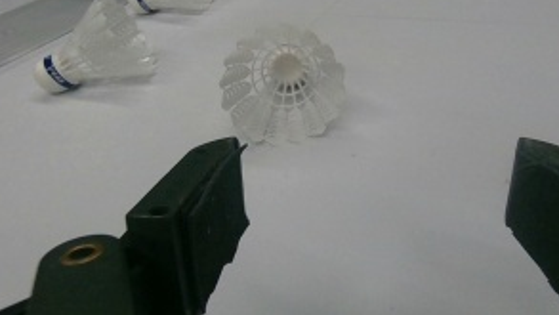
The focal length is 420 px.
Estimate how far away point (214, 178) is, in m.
0.083
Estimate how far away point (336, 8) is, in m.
0.373
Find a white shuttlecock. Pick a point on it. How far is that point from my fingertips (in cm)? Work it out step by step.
Where the fingertips would meet: pixel (375, 186), depth ≈ 11.2 cm
White shuttlecock: pixel (283, 79), depth ≈ 22.8 cm
Forward = object depth − fingertip depth = 22.8 − 11.2 = 11.6 cm
Right of the fingertips ≈ -4.1 cm
Down from the fingertips ≈ -5.0 cm
Total distance = √(forward² + right² + down²) = √(11.6² + (-4.1)² + (-5.0)²) = 13.3 cm
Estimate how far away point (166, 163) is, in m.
0.223
